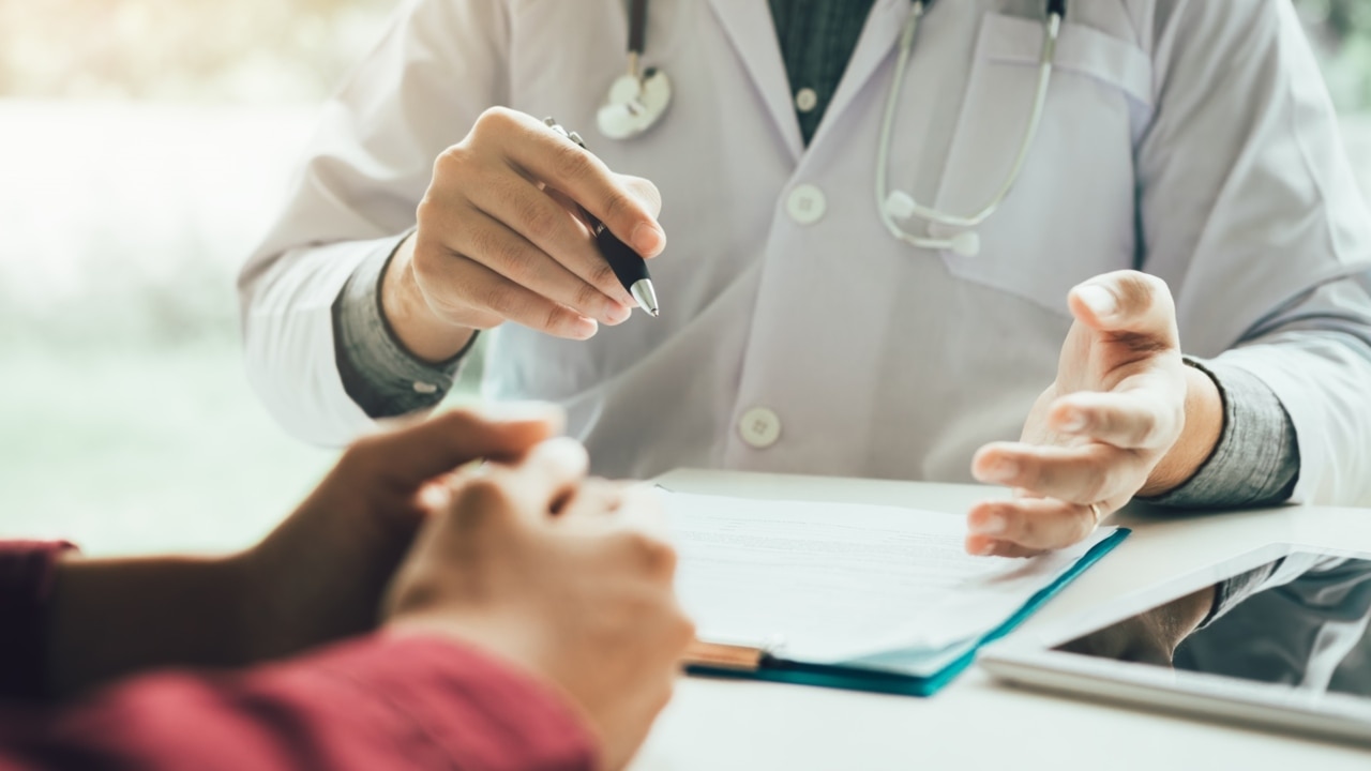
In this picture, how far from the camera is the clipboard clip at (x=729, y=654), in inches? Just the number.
26.2

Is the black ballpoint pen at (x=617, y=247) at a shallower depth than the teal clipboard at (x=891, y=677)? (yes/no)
No.

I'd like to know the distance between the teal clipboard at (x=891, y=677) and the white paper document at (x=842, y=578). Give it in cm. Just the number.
9.3

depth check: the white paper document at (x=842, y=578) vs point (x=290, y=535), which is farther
white paper document at (x=842, y=578)

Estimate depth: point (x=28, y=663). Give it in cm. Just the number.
60.6

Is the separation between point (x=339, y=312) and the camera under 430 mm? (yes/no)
No.

